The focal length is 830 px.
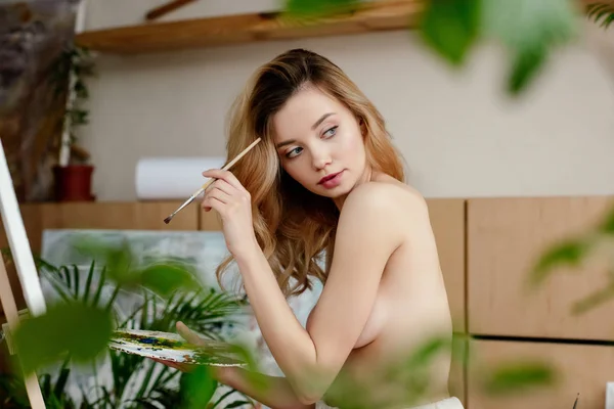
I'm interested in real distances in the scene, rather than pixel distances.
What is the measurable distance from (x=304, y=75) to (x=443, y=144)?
1463mm

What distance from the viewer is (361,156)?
1.35 m

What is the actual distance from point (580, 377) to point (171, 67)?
1.87 meters

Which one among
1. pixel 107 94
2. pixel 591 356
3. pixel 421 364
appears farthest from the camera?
pixel 107 94

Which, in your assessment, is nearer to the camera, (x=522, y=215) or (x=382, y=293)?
(x=382, y=293)

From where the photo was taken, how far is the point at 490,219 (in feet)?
7.80

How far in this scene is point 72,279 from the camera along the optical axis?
2.87 metres

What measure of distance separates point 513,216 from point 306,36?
1.04 m

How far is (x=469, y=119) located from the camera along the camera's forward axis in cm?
272

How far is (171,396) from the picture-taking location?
2201 millimetres

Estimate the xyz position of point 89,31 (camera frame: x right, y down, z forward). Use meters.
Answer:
(-0.83, -0.66, 3.15)

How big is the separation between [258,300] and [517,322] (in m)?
1.39

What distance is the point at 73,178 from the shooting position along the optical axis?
3070mm

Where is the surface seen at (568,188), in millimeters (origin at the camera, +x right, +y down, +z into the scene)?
(825, -50, 2613)

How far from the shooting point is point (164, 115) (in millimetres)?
3180

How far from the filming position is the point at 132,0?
3.22 meters

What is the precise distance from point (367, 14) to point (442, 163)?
596mm

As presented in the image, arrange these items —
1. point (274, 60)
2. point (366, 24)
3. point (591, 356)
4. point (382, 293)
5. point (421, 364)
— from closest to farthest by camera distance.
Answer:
point (421, 364), point (382, 293), point (274, 60), point (591, 356), point (366, 24)

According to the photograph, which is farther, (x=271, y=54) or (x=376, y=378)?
(x=271, y=54)

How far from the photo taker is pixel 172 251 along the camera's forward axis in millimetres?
2693

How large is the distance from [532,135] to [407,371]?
2.55 meters

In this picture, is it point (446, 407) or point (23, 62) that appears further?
point (23, 62)

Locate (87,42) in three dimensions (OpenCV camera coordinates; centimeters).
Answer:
(-82, -61, 310)
